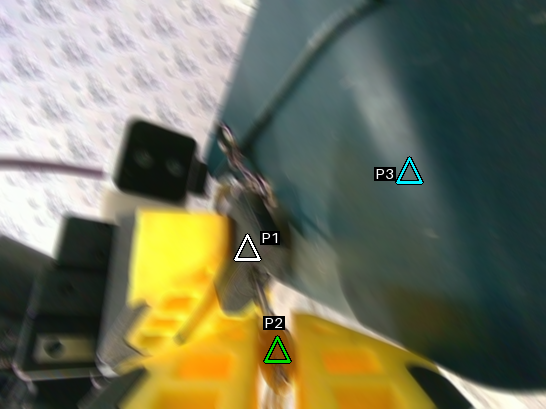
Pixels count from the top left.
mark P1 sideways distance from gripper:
Left 9 mm
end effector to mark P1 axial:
16 mm
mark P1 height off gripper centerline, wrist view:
Up 17 mm
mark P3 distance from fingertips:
61 mm
